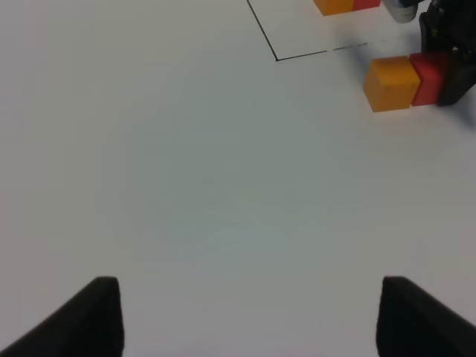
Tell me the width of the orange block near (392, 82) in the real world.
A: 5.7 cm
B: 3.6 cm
A: 5.7 cm
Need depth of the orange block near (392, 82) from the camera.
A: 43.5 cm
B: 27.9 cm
A: 43.5 cm
